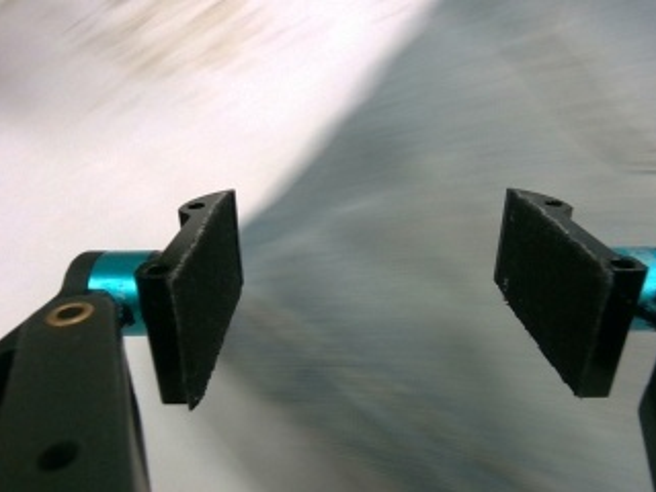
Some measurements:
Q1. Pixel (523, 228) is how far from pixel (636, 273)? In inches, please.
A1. about 1.2 inches

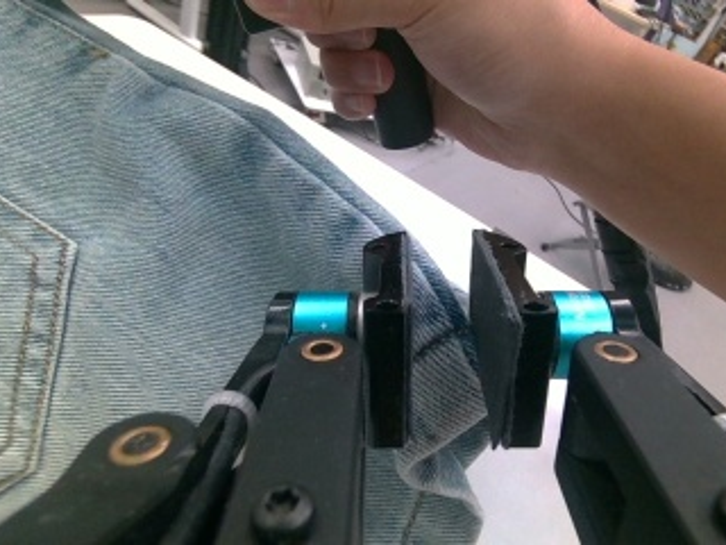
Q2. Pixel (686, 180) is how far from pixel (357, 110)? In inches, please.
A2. about 4.5 inches

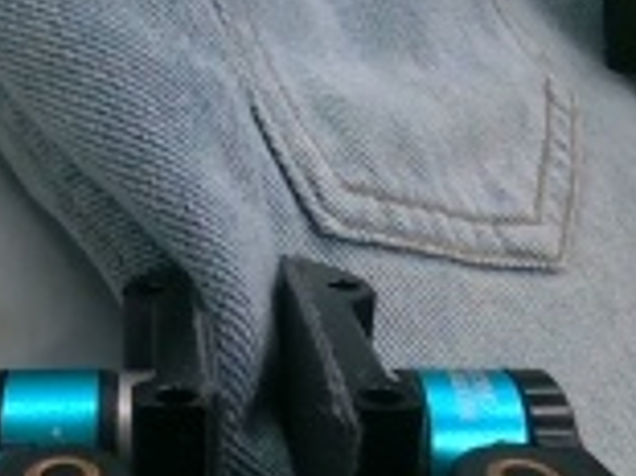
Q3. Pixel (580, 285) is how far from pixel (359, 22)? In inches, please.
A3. about 2.9 inches

